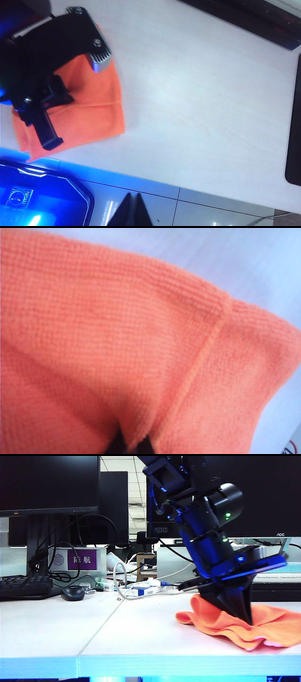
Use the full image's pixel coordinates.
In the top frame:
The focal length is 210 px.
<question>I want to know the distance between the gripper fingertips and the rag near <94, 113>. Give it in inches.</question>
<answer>9.8 inches.</answer>
